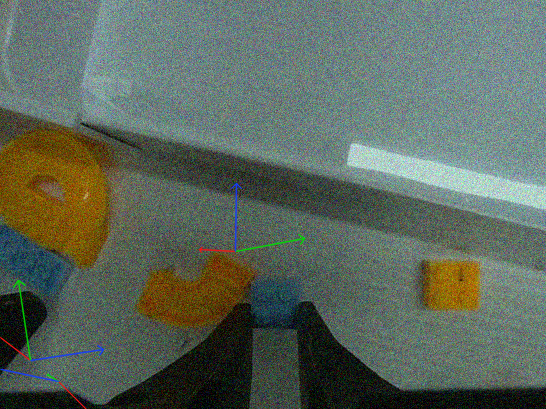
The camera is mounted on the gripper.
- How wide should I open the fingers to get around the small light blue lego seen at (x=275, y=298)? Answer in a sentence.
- Measured across, the small light blue lego seen at (x=275, y=298) comes to 16 mm.
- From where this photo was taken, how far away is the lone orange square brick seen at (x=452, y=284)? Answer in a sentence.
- Along the camera's viewing axis, the lone orange square brick seen at (x=452, y=284) is 142 mm out.
